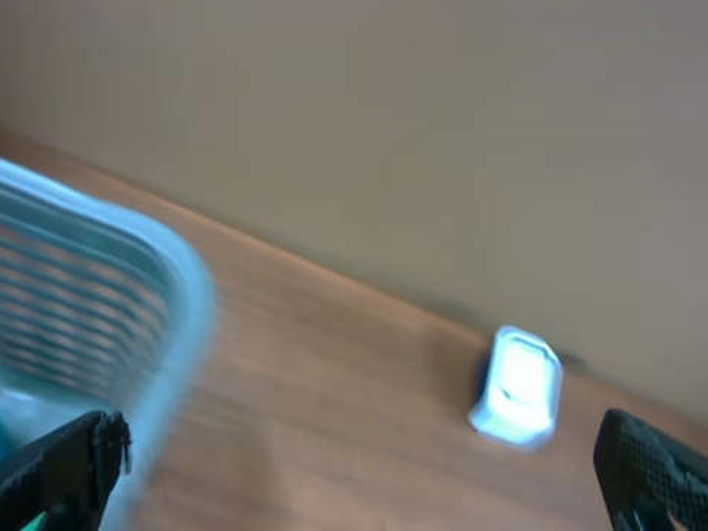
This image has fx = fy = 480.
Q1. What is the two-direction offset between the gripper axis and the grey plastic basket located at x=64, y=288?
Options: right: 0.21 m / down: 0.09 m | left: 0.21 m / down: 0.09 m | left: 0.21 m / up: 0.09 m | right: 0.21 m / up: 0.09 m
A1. left: 0.21 m / down: 0.09 m

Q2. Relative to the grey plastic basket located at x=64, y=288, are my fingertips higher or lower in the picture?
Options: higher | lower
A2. lower

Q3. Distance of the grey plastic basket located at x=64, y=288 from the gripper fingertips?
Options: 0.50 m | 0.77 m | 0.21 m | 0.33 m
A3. 0.33 m

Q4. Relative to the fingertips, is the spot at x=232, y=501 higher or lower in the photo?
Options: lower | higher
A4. lower

